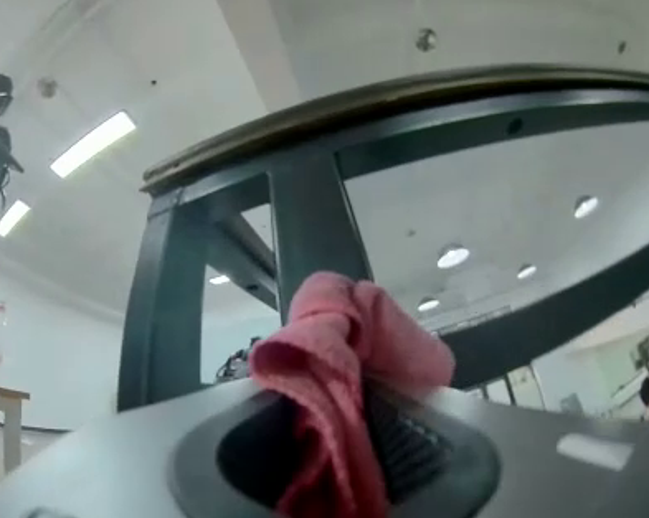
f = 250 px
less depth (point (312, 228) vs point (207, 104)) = point (312, 228)
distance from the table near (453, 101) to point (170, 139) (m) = 3.25
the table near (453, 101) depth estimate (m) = 0.18
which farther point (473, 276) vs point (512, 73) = point (473, 276)
